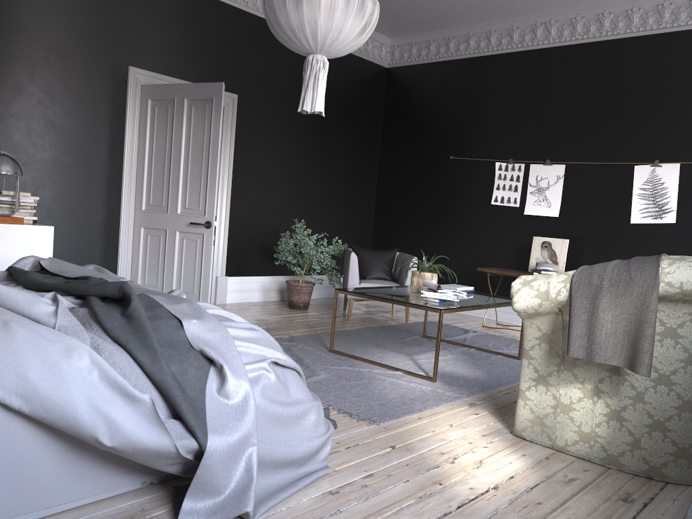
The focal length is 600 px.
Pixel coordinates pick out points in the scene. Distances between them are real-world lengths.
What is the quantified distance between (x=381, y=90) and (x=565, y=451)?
702cm

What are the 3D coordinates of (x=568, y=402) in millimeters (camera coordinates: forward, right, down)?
(3237, 1203, 707)

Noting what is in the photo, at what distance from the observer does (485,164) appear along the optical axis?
8.10m

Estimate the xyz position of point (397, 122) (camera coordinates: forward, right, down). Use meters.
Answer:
(9.07, 0.78, -2.25)

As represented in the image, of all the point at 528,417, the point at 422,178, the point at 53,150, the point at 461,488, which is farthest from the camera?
the point at 422,178

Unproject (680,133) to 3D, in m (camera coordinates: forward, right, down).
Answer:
(6.54, 3.65, -1.51)

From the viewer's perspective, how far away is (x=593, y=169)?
23.5ft

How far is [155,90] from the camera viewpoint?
6.20 m

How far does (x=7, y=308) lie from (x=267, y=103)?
5.77 meters

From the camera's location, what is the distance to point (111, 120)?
6091 millimetres

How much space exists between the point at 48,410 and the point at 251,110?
232 inches

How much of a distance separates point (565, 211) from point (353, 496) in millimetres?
5780

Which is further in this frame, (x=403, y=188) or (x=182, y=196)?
(x=403, y=188)

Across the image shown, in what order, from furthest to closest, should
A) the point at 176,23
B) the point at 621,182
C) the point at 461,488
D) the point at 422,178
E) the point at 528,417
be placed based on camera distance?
1. the point at 422,178
2. the point at 621,182
3. the point at 176,23
4. the point at 528,417
5. the point at 461,488

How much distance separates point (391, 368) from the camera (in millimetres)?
4756

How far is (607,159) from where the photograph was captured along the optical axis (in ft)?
23.1

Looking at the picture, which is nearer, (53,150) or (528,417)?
(528,417)

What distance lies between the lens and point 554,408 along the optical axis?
3.29m

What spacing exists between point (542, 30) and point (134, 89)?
4964 mm

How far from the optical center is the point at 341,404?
148 inches

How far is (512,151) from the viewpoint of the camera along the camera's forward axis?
784 cm

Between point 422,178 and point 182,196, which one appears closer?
point 182,196

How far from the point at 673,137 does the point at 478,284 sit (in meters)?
2.91
